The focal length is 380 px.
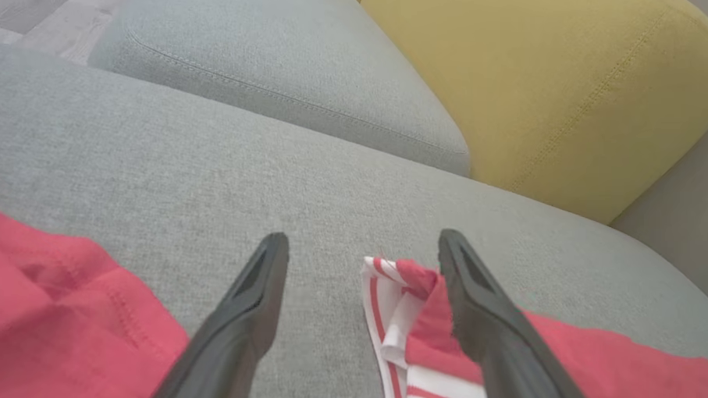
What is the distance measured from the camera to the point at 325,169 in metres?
0.292

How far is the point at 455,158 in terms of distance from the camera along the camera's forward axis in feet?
2.037

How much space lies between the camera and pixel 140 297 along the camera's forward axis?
5.67 inches

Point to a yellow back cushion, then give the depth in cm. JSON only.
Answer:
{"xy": [548, 53], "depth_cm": 61.0}

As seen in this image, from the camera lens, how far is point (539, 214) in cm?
42.9

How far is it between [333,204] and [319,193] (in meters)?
0.013

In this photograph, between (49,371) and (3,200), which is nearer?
(49,371)

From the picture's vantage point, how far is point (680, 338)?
33.0 centimetres

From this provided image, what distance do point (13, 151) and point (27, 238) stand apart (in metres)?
0.063

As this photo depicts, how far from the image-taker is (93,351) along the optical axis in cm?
11.9

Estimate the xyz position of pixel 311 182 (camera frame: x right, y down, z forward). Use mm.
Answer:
(-29, -11, 265)

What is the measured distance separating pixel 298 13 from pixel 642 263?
63.8 centimetres

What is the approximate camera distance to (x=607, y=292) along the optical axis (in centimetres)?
33.2

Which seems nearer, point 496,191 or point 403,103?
point 496,191

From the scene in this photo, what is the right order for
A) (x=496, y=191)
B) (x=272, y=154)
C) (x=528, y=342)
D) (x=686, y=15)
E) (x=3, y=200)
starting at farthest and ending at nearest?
(x=686, y=15)
(x=496, y=191)
(x=272, y=154)
(x=3, y=200)
(x=528, y=342)

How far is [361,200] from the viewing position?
0.273 meters

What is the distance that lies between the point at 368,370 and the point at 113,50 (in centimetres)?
45.5

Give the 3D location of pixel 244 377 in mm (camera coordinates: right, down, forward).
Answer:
(-21, 34, 72)
